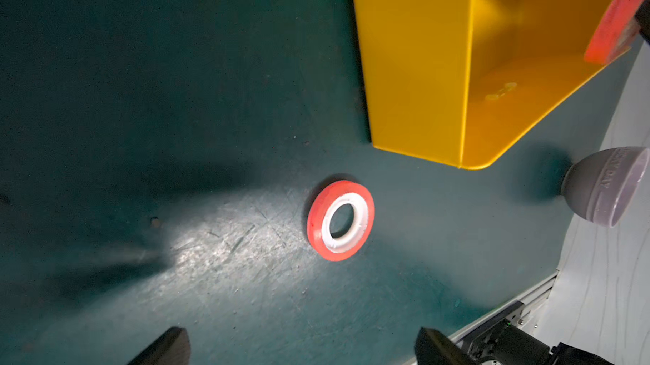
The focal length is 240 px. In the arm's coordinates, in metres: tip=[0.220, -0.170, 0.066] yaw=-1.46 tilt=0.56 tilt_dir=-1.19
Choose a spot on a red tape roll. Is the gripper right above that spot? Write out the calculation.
Red tape roll: at (343, 192)
Where the gripper would land: (255, 272)
Error right in the picture ≈ 0.058 m
Error up in the picture ≈ 0.039 m
Picture right, in the arm's axes = (cos(yaw), sin(yaw)) = (cos(-1.46), sin(-1.46)) = (0.111, -0.994)
Picture up, in the arm's axes = (-sin(yaw), cos(yaw)) = (0.994, 0.111)
Move = error right × picture right + error up × picture up = 0.058 × (0.111, -0.994) + 0.039 × (0.994, 0.111) = (0.045, -0.053) m
Target = tip + move = (0.220, -0.170) + (0.045, -0.053) = (0.265, -0.223) m
Distance to move = √(0.045² + (-0.053)²) = 0.070 m
Lined up (within 0.02 m)? 0.070 ≥ 0.02, so no
